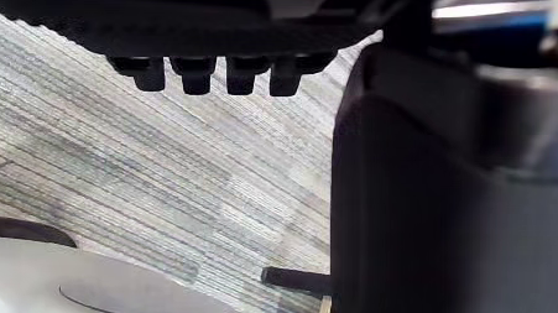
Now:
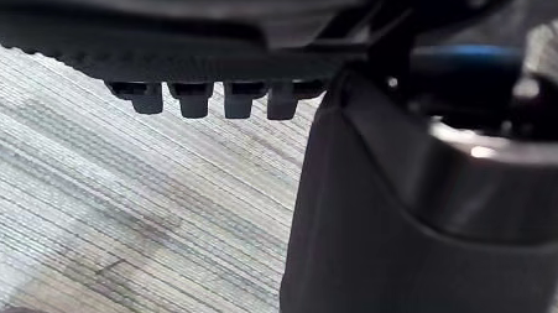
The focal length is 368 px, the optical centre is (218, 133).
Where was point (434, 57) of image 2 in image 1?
moved
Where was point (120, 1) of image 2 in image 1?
moved
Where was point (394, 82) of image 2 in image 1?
moved
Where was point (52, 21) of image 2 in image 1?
on the gripper
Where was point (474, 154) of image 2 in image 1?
moved
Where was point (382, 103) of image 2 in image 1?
on the gripper
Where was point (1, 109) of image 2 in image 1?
out of view
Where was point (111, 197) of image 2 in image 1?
out of view
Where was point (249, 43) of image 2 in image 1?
on the gripper
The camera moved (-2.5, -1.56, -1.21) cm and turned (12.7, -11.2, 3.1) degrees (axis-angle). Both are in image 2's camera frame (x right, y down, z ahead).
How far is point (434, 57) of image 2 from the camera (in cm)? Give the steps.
Same point in image 1: it moved, so can't triangulate
Depth ~ 4.8 cm
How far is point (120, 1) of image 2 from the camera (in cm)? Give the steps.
Same point in image 1: it moved, so can't triangulate
Depth ~ 5.2 cm
